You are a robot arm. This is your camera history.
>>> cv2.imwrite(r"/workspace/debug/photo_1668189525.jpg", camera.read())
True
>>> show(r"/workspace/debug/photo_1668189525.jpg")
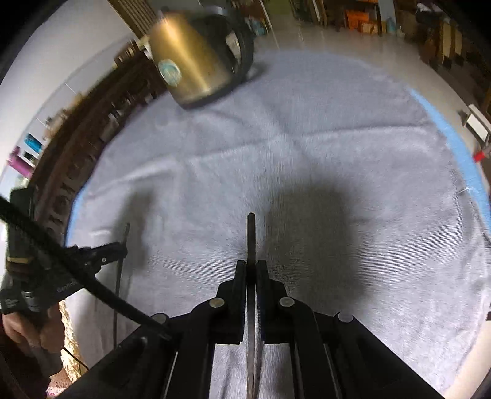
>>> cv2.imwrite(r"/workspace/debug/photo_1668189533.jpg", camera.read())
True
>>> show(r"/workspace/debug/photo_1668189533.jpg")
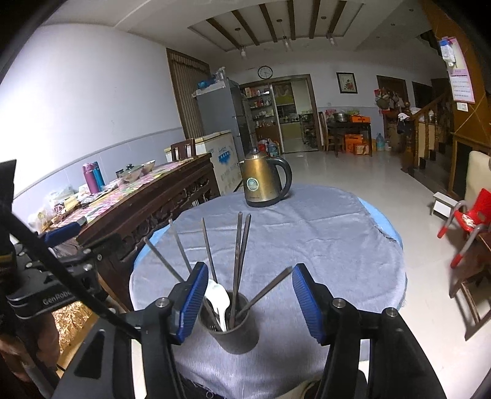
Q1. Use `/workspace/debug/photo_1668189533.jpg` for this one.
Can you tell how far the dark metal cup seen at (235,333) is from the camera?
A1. ~24.0 cm

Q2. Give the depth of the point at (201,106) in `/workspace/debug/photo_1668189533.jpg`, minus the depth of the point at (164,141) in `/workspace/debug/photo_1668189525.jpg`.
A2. 255.5 cm

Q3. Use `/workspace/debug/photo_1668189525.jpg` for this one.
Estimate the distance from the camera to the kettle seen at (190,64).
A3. ~25.3 cm

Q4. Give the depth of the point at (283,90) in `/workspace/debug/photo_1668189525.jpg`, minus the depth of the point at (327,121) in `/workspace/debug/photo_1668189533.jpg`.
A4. -345.5 cm

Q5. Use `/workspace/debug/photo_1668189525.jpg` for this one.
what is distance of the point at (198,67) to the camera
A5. ~26.0 cm

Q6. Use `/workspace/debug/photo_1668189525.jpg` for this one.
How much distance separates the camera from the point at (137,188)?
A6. ~31.7 cm

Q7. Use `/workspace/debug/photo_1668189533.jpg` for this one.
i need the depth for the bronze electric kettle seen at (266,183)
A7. ~71.9 cm

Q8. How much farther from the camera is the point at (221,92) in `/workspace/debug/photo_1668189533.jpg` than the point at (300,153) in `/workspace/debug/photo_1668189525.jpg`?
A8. 246.7 cm

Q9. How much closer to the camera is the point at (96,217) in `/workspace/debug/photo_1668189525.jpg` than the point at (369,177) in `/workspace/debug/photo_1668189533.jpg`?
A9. 199.7 cm

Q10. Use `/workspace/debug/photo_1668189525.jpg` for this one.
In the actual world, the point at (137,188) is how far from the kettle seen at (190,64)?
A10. ~25.9 cm

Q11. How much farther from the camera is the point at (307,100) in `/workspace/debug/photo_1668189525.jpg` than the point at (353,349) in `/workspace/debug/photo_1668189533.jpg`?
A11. 20.0 cm

